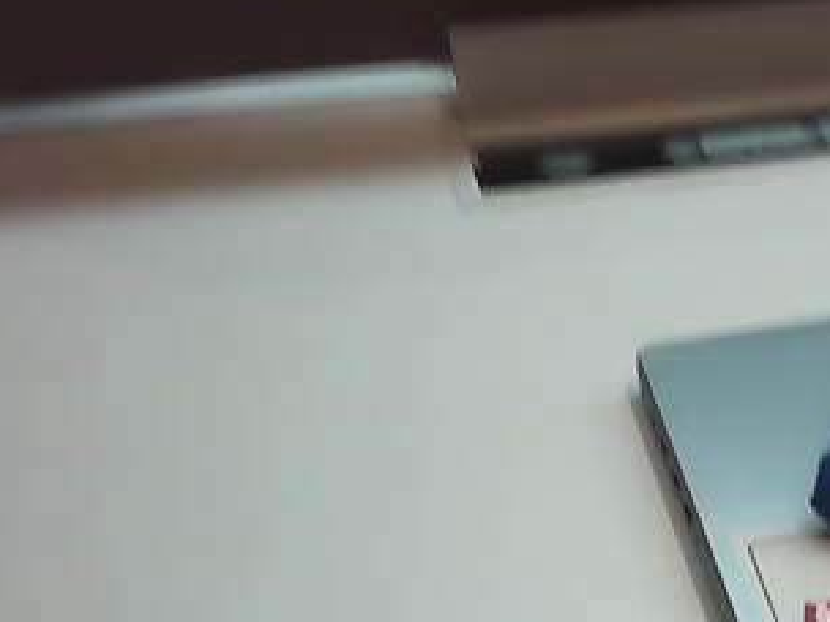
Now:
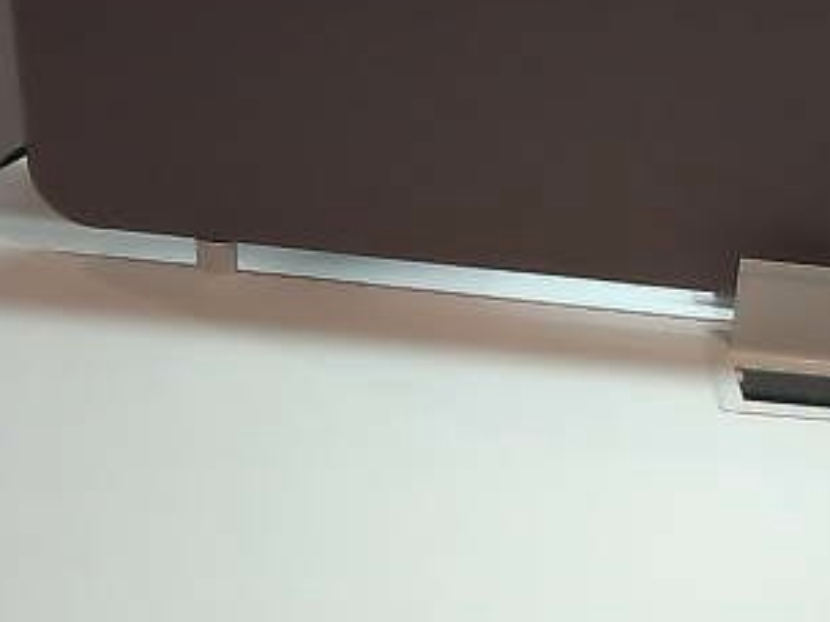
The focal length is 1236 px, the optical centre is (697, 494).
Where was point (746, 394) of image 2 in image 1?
[482, 181]
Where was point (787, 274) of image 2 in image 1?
[500, 38]
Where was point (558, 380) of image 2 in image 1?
[299, 208]
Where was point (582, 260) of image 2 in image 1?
[295, 60]
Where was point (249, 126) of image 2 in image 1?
out of view
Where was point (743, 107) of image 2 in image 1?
out of view
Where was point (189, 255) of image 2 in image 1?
out of view
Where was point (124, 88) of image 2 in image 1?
out of view
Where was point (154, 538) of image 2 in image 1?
out of view
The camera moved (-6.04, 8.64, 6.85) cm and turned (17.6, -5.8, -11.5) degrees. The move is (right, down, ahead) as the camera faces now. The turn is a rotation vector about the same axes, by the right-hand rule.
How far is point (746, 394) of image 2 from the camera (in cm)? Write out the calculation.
Same point in image 1: (482, 181)
Lens distortion: small
With the camera's turn undone = (482, 181) rotated by (-17.6, 5.8, 11.5) degrees = (640, 544)
Disparity in y = 544 - 394 = 150 px
Pixels from centre = 544 - 494 = 50 px
Depth = (focal length * move down - pixels from centre * move ahead) / disparity = (1236 * 8.64 - 50 * 6.85) / 150 = (10679.04 - 342.5) / 150 = 10336.54 / 150 = 68.9 cm
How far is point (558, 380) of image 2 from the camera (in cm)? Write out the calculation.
Same point in image 1: (299, 208)
Lens distortion: small
With the camera's turn undone = (299, 208) rotated by (-17.6, 5.8, 11.5) degrees = (467, 536)
Disparity in y = 536 - 380 = 156 px
Pixels from centre = 536 - 494 = 42 px
Depth = (focal length * move down - pixels from centre * move ahead) / disparity = (1236 * 8.64 - 42 * 6.85) / 156 = (10679.04 - 287.7) / 156 = 10391.34 / 156 = 66.6 cm
